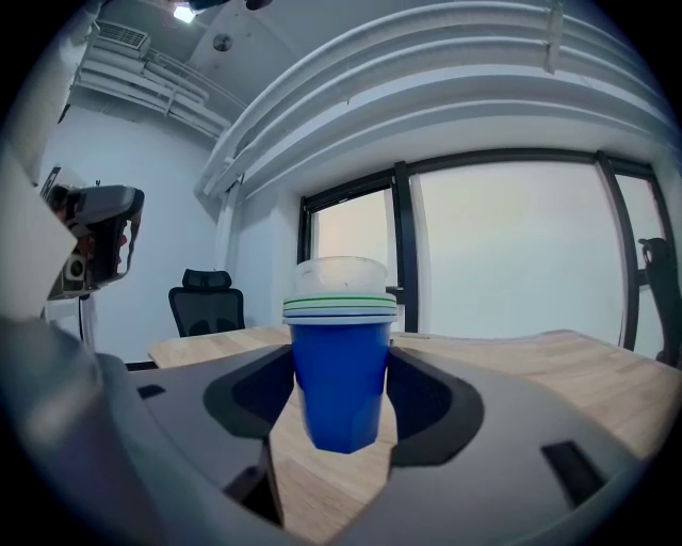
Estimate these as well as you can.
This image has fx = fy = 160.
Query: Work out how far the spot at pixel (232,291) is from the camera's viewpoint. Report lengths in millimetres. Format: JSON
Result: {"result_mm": 1074}
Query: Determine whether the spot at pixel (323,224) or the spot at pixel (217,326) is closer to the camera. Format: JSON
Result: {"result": "spot at pixel (217,326)"}
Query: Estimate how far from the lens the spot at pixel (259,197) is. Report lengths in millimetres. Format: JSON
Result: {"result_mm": 1440}
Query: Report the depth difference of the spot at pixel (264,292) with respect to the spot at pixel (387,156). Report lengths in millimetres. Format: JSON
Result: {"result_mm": 267}
